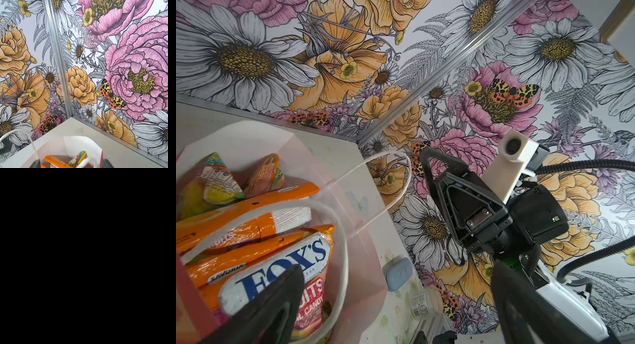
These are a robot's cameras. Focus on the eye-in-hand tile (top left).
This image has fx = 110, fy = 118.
How far in the gripper's pointing direction does the striped multicolour packet seen at (78, 157) lie beyond the fingertips, in metres?
Answer:
0.13
Tell me the sideways distance I'd have to cover to line up with the striped multicolour packet seen at (78, 157). Use metres. Count right as positive.
Answer:
0.02
